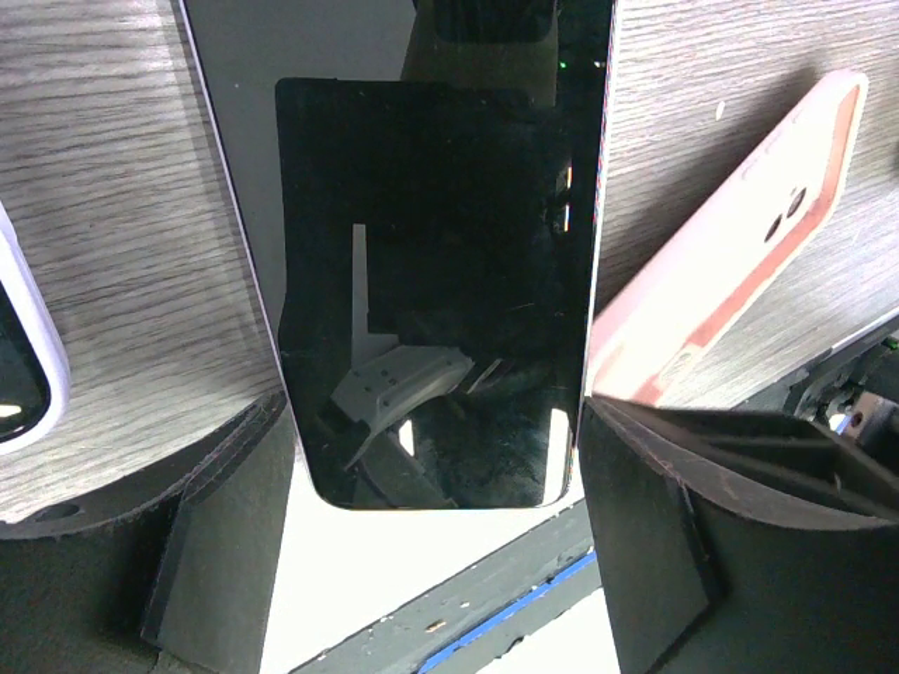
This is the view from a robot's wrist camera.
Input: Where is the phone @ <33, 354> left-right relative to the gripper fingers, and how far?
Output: Left 7.5 centimeters
